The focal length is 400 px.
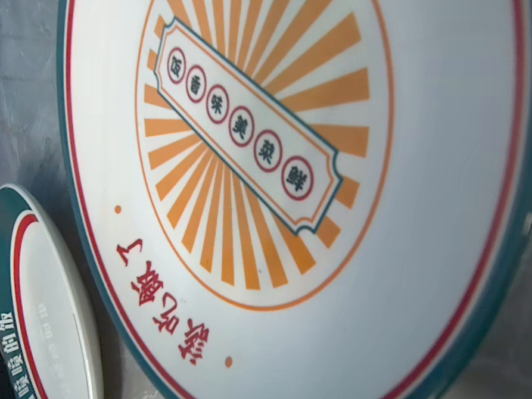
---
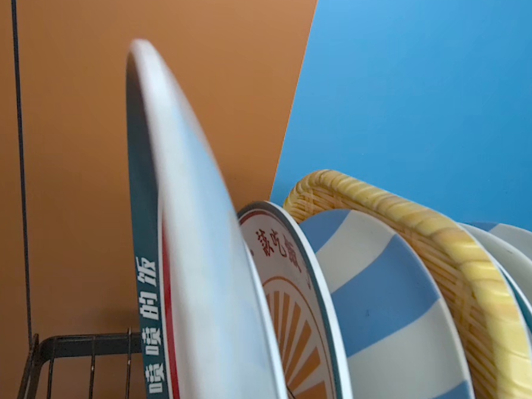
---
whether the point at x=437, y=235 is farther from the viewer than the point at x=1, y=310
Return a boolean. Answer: False
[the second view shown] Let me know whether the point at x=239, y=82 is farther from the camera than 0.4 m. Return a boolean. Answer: False
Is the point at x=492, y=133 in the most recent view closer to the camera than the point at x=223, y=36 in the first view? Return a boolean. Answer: False
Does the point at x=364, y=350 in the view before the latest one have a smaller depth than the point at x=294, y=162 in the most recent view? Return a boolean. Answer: True
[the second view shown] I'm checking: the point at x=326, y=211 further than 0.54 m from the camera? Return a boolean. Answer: False
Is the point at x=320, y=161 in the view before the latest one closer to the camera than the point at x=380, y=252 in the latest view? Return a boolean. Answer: True
